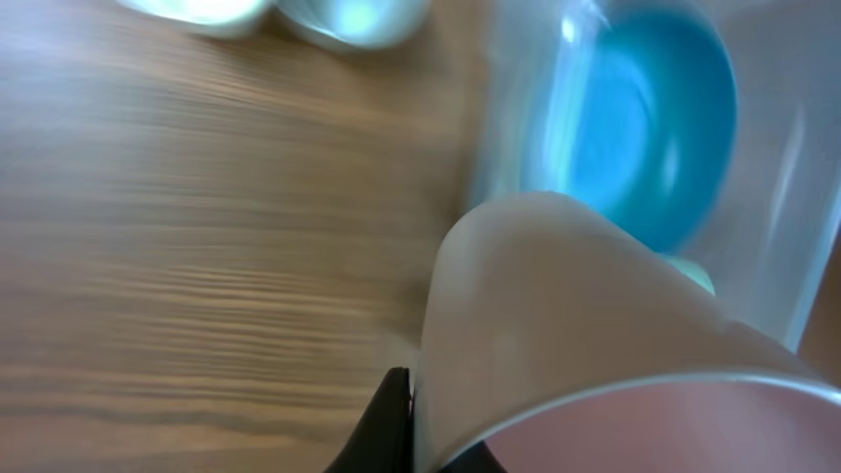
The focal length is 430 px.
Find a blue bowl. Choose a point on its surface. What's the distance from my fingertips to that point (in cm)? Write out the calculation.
Where the fingertips would meet: pixel (417, 389), depth: about 9.5 cm
Blue bowl: pixel (635, 126), depth: about 37.5 cm
Forward = object depth - fingertip depth = 37.5 - 9.5 = 28.0 cm
Right of the fingertips: about 19.0 cm
Down from the fingertips: about -13.2 cm
Distance = sqrt(forward^2 + right^2 + down^2) = sqrt(28.0^2 + 19.0^2 + (-13.2)^2) = 36.3 cm
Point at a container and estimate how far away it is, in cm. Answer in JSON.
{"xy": [790, 86], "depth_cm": 35.5}
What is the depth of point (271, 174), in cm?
30.7
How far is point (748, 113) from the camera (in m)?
0.382
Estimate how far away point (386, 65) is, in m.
0.317
